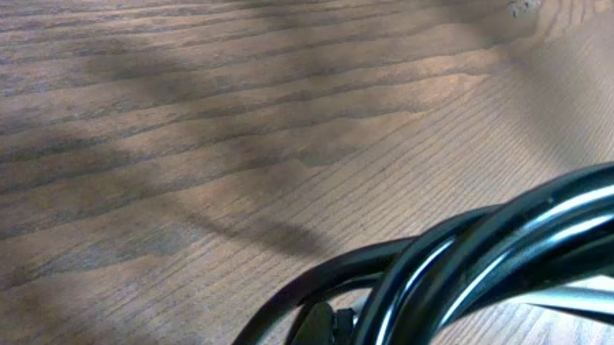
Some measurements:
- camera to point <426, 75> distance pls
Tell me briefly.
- In this image, the depth of point <426, 75> is roughly 301 mm.
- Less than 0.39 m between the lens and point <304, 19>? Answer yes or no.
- yes
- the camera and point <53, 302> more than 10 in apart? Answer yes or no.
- no
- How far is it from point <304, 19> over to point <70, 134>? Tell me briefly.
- The actual distance between point <304, 19> and point <70, 134> is close to 137 mm.
